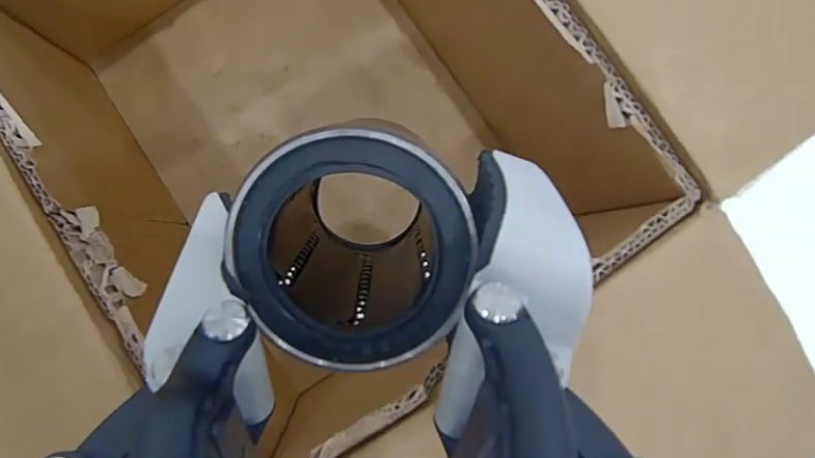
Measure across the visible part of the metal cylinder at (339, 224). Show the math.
True size: about 4.7 cm
Opposite edges: (287, 143), (421, 351)
Apparent size = sqrt((421 - 287)^2 + (351 - 143)^2) = 247 px
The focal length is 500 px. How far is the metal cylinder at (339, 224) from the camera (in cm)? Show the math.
Distance from the camera = focal length * true size / apparent size = 500 * 4.7 / 247 = 9.5 cm
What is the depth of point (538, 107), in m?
0.27
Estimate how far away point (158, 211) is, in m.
0.31
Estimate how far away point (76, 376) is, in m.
0.19
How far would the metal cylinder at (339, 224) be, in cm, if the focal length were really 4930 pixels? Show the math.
Distance from the camera = focal length * true size / apparent size = 4930 * 4.7 / 247 = 93.8 cm
